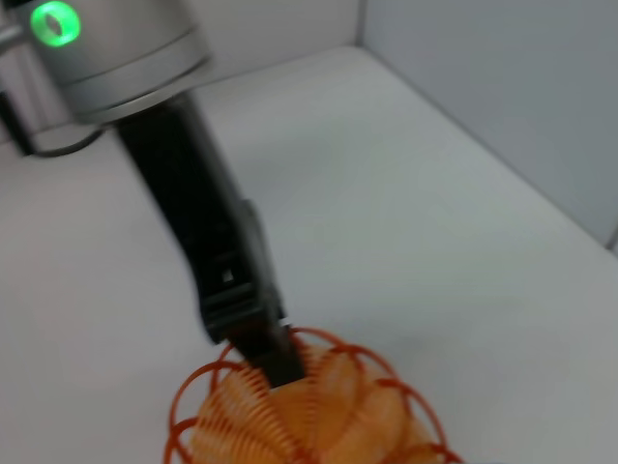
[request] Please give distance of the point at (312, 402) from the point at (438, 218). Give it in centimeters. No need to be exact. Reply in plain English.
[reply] Looks like 30 cm.
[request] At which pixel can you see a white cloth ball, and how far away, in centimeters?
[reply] I don't see a white cloth ball.
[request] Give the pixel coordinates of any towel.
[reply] The camera can't see the towel from here.
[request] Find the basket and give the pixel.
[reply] (304, 421)
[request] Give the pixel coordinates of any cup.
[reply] I don't see the cup anywhere in the frame.
